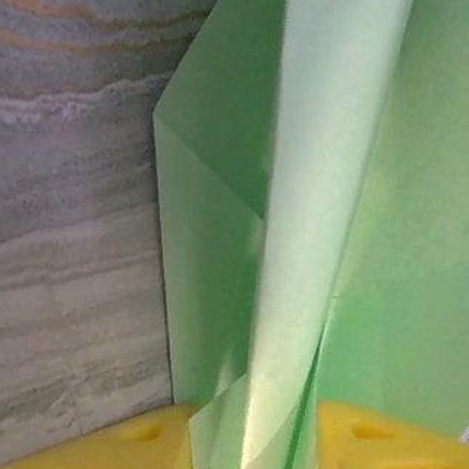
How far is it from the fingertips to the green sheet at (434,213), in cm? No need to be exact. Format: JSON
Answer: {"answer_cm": 5}
